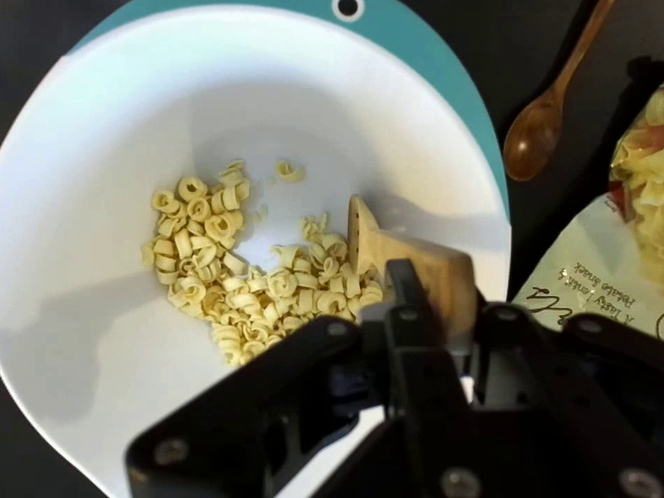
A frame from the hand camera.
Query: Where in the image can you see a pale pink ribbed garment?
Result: not in this picture
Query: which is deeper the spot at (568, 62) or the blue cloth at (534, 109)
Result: no blue cloth visible
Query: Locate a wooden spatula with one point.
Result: (439, 269)
